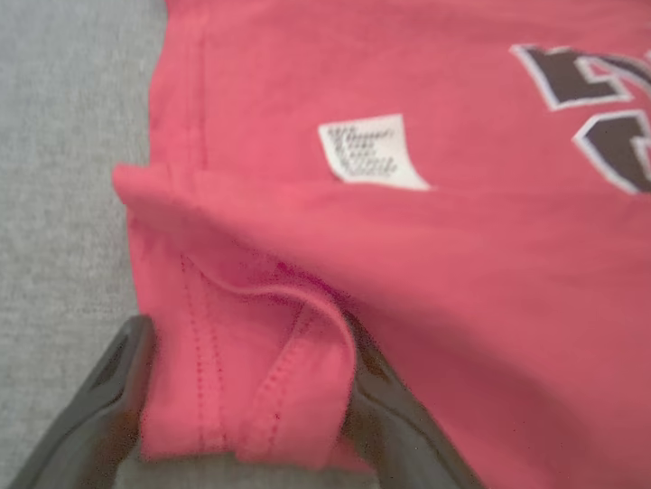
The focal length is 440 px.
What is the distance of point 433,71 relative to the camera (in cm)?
17.6

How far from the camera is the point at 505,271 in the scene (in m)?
0.115

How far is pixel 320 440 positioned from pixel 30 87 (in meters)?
0.134

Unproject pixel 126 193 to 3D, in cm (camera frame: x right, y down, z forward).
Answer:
(-4.4, -1.2, 9.5)

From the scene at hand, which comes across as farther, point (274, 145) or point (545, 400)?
point (274, 145)

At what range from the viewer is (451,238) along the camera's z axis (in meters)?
0.115

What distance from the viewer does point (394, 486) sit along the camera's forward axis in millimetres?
73

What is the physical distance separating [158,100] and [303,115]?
45mm

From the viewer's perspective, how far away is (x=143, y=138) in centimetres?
12.7

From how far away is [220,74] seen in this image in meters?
0.141

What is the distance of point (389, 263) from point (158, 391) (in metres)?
0.057

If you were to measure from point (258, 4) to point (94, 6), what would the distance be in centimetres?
6.3

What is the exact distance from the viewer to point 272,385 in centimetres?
8.9

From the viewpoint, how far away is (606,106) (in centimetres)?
17.9

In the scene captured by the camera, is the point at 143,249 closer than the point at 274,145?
Yes

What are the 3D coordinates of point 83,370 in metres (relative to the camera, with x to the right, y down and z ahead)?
(-0.053, 0.028, 0.088)

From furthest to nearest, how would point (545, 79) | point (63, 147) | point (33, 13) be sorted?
point (545, 79)
point (33, 13)
point (63, 147)
